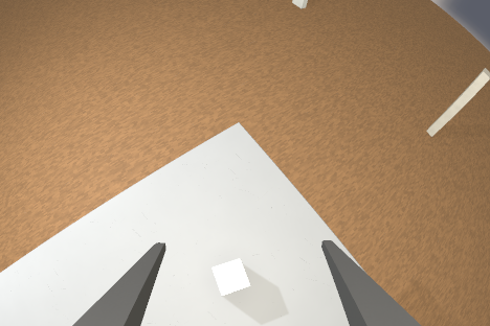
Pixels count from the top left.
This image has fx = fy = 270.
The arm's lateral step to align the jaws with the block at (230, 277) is 1.6 centimetres to the left.
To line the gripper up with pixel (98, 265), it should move 24.6 centimetres to the left and 22.1 centimetres down.
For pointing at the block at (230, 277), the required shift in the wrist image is down.
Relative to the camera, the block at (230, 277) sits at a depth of 37.4 centimetres.
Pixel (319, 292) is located 37.3 centimetres from the end effector's fingertips.
